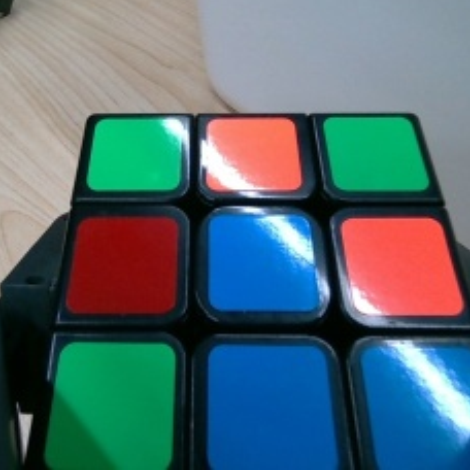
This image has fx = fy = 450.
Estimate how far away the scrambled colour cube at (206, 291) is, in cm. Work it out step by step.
Physical size ≈ 6.0 cm
Edges: (58, 291), (468, 291)
Size in pixels = 468 - 58 = 410 px
Distance = focal length * physical size / size in pixels = 450 * 6.0 / 410 = 6.6 cm
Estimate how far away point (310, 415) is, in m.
0.057
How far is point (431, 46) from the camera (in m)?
0.123
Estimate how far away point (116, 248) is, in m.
0.070
